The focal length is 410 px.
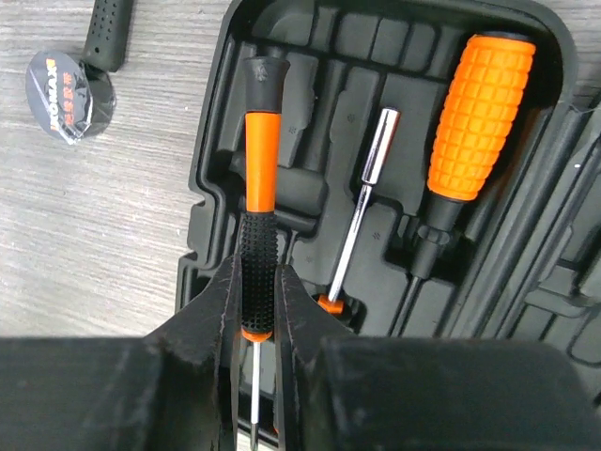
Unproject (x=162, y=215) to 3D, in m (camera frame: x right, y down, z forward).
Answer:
(-0.090, -0.006, 0.259)

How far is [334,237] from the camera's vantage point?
20.2 centimetres

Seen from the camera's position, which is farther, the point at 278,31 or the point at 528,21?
the point at 278,31

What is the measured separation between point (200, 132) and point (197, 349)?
5.74 inches

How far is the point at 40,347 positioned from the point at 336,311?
0.188 m

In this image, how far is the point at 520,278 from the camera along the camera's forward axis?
6.97 inches

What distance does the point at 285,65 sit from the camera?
0.125 m

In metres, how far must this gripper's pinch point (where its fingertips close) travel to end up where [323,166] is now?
0.073

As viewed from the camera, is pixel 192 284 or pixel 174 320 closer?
pixel 174 320

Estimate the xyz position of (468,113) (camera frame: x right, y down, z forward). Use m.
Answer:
(0.064, -0.043, 0.161)

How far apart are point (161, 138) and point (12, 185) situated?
14.4cm

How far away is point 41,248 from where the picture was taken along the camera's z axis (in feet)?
0.991

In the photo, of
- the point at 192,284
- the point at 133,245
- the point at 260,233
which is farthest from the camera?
the point at 133,245

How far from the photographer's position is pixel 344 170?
0.191 m

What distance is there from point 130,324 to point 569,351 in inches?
10.83

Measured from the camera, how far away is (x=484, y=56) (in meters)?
0.154

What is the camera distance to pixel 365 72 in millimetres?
176

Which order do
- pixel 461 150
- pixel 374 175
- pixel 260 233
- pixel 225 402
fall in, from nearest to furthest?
pixel 225 402 < pixel 260 233 < pixel 461 150 < pixel 374 175

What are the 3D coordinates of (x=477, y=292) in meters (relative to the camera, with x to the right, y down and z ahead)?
(0.078, 0.030, 0.186)

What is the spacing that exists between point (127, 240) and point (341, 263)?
0.157 m

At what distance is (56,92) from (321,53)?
6.36 inches

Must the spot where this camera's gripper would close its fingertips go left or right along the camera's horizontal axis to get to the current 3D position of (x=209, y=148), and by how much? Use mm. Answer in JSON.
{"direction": "left", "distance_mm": 30}

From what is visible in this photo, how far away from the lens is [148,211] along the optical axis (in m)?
0.261

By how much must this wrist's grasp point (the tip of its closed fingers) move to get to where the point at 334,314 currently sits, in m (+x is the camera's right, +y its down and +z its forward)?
(0.033, 0.029, 0.066)

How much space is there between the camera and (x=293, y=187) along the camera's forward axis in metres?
0.204

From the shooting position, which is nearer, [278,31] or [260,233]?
[260,233]

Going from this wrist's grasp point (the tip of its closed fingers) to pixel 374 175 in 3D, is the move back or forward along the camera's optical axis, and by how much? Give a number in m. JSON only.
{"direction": "forward", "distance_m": 0.039}
